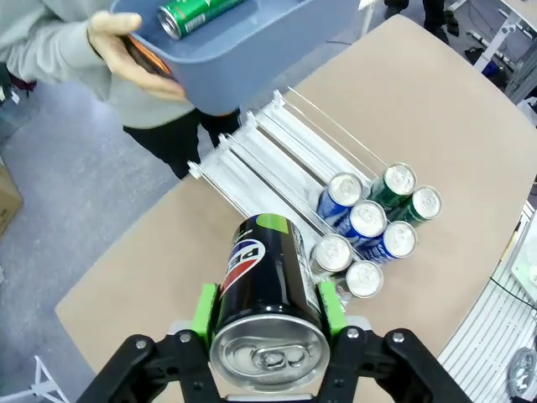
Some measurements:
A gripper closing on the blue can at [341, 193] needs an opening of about 4 cm.
